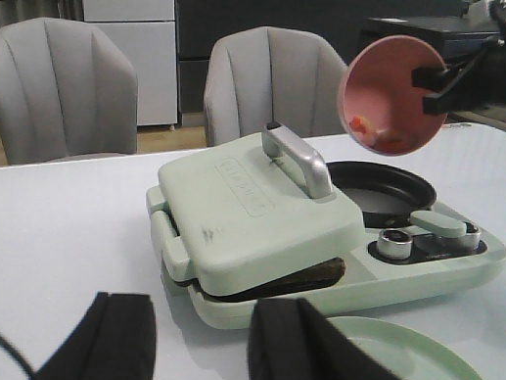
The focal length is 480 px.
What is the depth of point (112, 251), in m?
0.629
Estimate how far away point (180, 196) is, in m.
0.544
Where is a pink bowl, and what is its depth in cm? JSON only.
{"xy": [379, 105], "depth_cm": 59.5}
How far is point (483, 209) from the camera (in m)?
0.731
